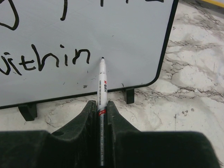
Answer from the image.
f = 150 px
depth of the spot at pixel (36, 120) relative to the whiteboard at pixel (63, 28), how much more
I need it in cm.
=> From the viewpoint, the spot at pixel (36, 120) is farther than the whiteboard at pixel (63, 28) by approximately 8.1 centimetres.
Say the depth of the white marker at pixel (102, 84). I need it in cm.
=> From where the picture was taken, the white marker at pixel (102, 84) is about 15.4 centimetres away.
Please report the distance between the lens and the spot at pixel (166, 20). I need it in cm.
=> As far as I can tell, the spot at pixel (166, 20) is 18.1 centimetres from the camera.
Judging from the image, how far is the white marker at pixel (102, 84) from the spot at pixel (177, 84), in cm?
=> The 3D distance between the white marker at pixel (102, 84) and the spot at pixel (177, 84) comes to 18.4 centimetres.
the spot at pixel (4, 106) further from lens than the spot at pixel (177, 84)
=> no
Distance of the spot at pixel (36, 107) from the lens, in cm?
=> The spot at pixel (36, 107) lies at roughly 24.8 centimetres from the camera.
